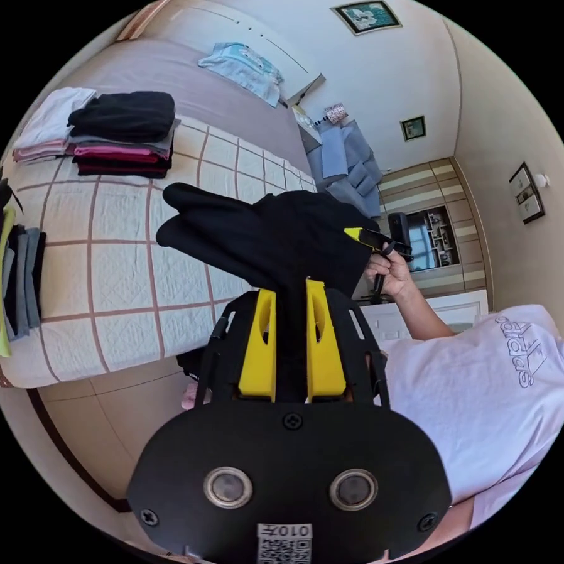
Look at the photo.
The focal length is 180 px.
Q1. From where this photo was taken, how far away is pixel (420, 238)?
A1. 237.8 cm.

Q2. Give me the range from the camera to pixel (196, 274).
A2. 39.7 cm.

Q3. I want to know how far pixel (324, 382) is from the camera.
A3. 6.2 cm.

